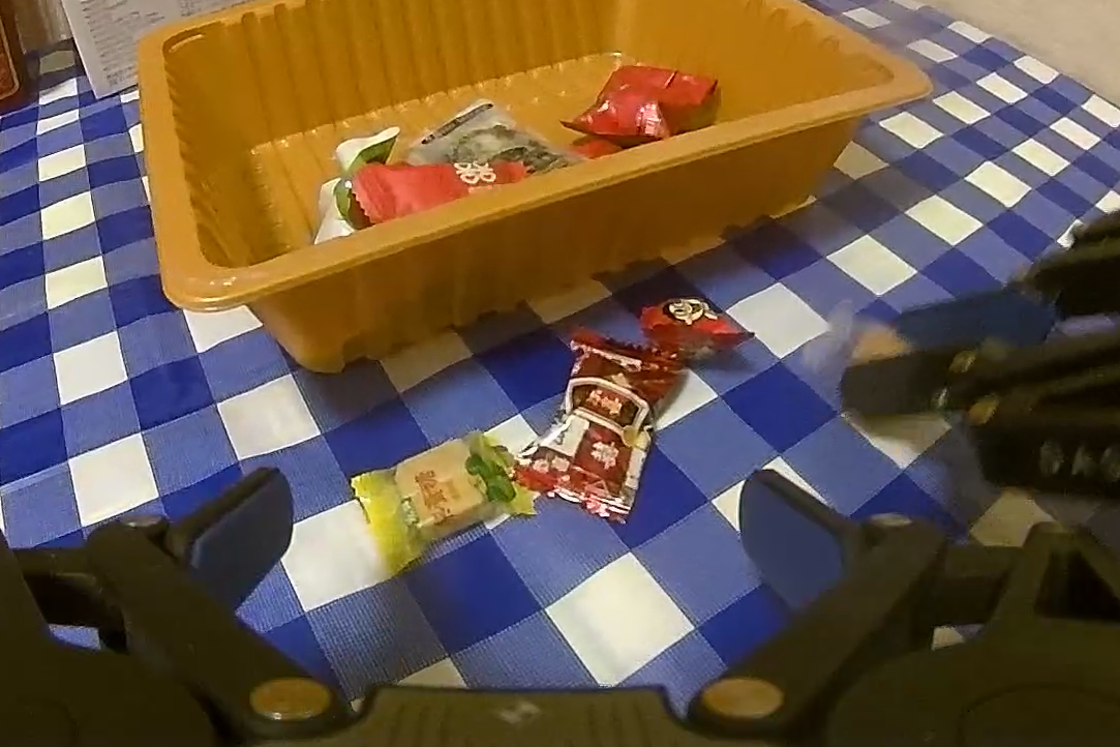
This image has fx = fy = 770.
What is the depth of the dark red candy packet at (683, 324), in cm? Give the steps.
Actual size ≈ 3.0 cm
Edge pixels: (646, 307), (733, 347)
Size in pixels = √((733 - 646)² + (347 - 307)²) = 96 px
Depth = focal length · actual size / size in pixels = 770 · 3.0 / 96 = 24.1 cm
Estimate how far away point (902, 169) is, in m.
0.32
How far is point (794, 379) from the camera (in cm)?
23.3
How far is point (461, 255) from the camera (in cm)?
22.1
